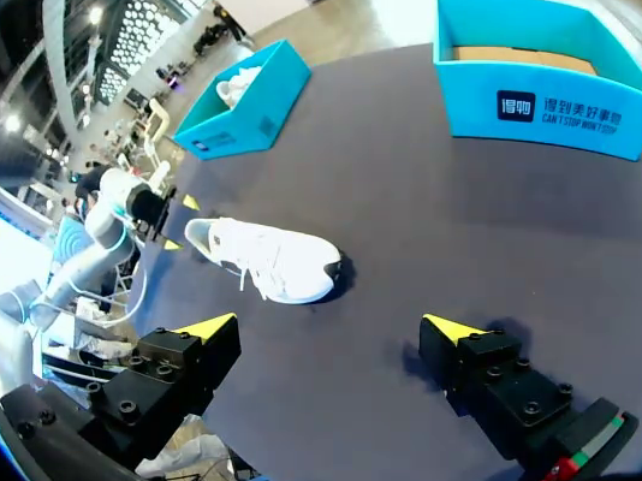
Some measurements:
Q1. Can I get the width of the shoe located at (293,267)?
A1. approximately 8.7 centimeters

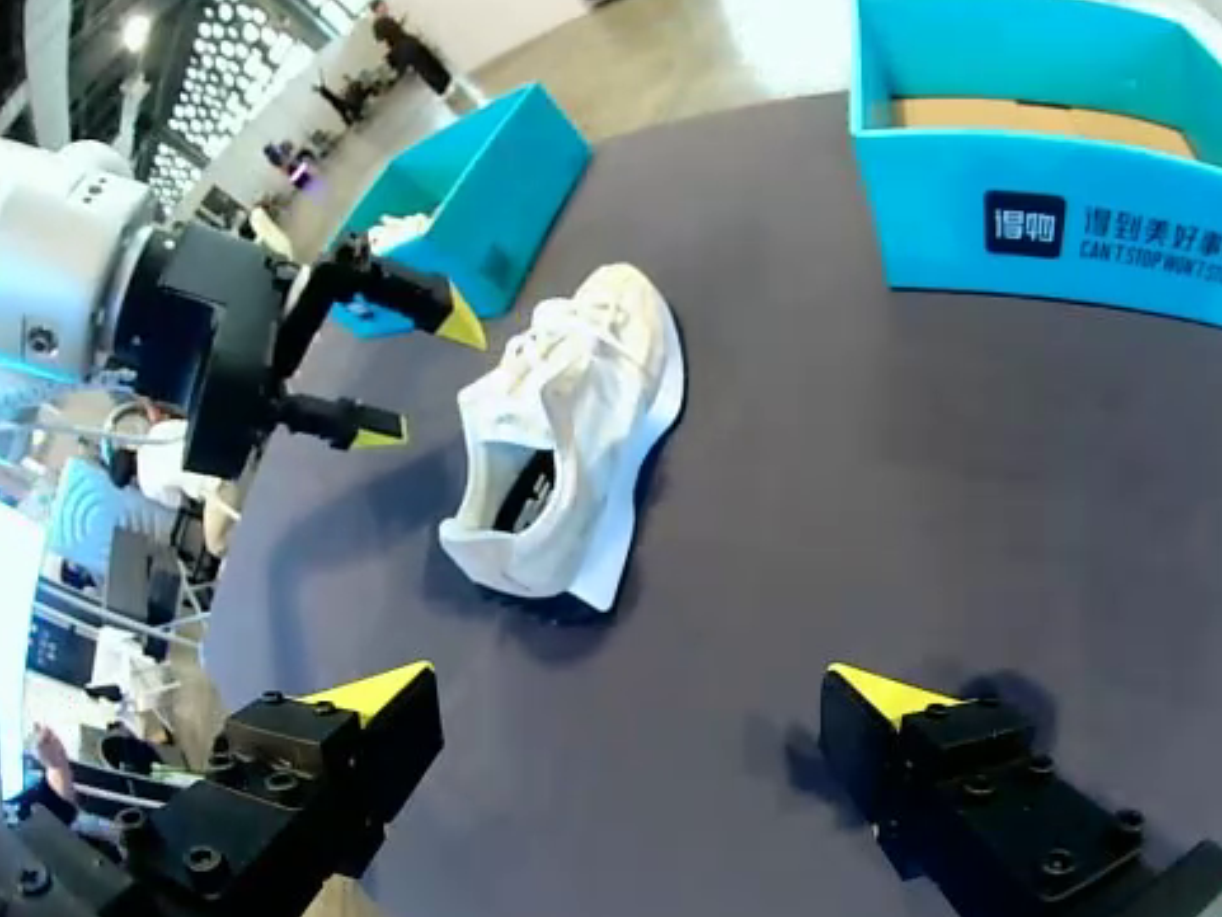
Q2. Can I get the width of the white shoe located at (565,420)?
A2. approximately 13.6 centimeters

